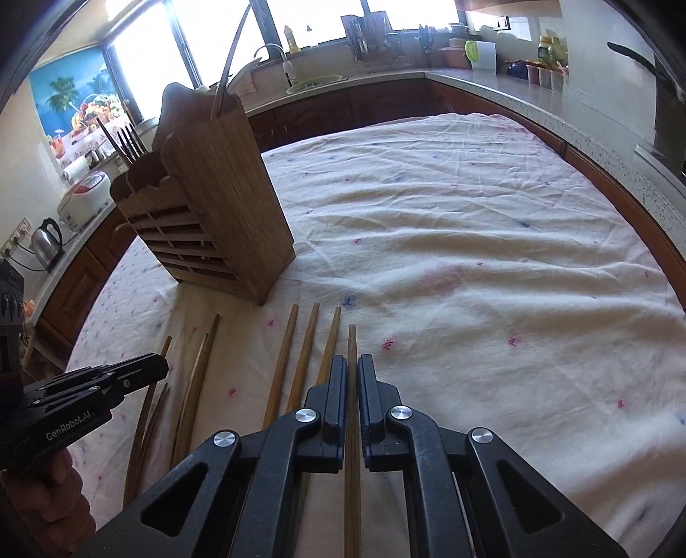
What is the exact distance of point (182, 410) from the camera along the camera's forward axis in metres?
0.148

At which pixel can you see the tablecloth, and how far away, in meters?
[471,257], 0.176 meters

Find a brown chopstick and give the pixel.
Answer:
(351, 343)

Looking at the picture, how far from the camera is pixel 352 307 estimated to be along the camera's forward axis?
0.175 m

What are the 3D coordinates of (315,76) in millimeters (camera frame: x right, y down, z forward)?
(-199, -1320, 1184)

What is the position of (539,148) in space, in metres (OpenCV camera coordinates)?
(0.289, -0.221, 0.275)

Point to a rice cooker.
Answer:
(85, 197)

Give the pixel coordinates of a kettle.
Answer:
(45, 240)

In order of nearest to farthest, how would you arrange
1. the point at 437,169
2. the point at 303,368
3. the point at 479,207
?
the point at 303,368 → the point at 479,207 → the point at 437,169

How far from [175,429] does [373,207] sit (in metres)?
0.254

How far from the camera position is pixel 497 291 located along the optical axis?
6.08 inches

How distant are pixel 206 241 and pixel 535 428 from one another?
0.735 feet

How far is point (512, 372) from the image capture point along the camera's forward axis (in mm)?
120

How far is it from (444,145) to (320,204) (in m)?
0.206

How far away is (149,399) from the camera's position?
15.7 centimetres

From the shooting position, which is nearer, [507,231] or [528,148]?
[507,231]

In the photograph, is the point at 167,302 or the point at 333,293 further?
the point at 167,302

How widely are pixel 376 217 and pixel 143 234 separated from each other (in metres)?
0.224

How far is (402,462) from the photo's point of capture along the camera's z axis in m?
0.064

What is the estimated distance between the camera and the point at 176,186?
0.388ft

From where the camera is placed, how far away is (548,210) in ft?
0.618
